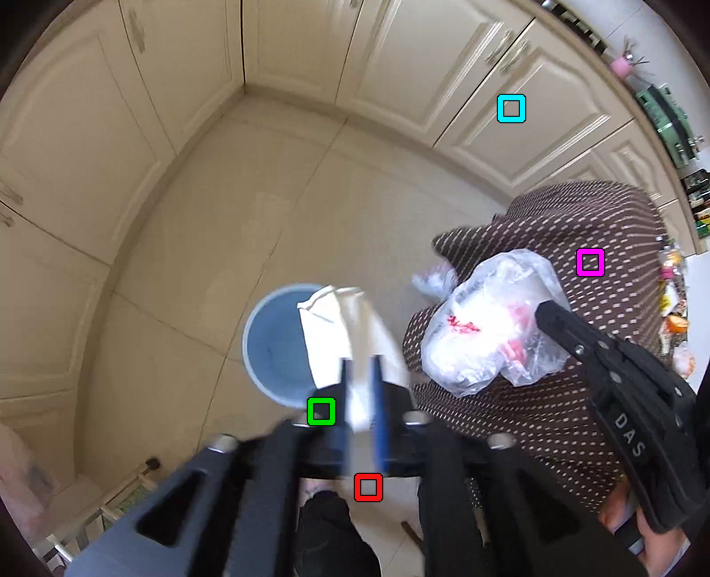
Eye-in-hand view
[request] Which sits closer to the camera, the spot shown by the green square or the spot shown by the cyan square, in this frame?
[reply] the spot shown by the green square
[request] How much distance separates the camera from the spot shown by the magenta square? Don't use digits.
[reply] nine inches
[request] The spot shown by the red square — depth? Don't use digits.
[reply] twenty-eight inches
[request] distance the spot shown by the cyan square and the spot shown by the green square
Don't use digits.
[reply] thirty-six inches
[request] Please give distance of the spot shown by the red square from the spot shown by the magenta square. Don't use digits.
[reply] thirty-three inches
